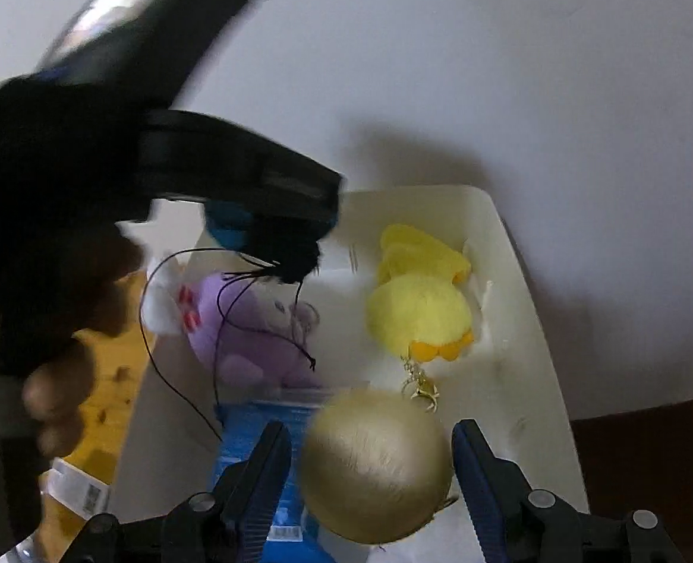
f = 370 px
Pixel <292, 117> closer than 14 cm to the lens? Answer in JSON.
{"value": false}
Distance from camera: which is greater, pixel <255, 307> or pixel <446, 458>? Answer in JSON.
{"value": "pixel <255, 307>"}
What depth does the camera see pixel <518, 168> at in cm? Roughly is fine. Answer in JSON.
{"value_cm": 31}
